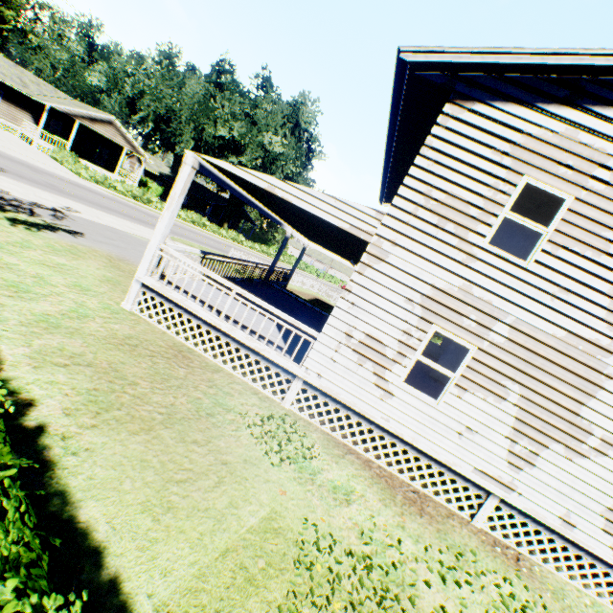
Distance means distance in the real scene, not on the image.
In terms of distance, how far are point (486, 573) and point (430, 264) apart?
590 centimetres

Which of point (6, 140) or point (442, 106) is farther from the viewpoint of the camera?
point (6, 140)

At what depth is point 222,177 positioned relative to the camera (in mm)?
9211

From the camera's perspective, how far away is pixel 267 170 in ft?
135

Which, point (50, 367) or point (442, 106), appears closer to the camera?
point (50, 367)

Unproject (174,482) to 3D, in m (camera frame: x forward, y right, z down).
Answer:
(4.18, -1.80, 2.40)

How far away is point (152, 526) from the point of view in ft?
11.6

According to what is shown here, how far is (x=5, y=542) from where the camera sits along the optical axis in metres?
1.42

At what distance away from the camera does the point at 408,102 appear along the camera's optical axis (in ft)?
24.5

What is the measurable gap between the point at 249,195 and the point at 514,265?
866 cm

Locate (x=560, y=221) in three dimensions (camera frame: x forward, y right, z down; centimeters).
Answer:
(617, 512, -171)

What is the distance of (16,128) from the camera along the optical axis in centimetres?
3203

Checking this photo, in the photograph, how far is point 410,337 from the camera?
688 cm

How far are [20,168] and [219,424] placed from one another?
22.9m

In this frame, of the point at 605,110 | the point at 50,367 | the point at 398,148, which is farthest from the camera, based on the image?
the point at 398,148

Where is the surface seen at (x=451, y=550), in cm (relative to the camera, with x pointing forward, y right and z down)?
(570, 270, 453)

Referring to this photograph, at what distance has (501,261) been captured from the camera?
6.43 meters

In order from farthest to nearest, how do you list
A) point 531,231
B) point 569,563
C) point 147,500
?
point 531,231, point 569,563, point 147,500

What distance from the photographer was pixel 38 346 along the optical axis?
5.31 meters

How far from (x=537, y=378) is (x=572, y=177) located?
4.11 m

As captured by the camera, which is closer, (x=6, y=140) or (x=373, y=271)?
(x=373, y=271)

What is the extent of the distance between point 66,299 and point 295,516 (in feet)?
22.6

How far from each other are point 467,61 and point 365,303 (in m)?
5.05
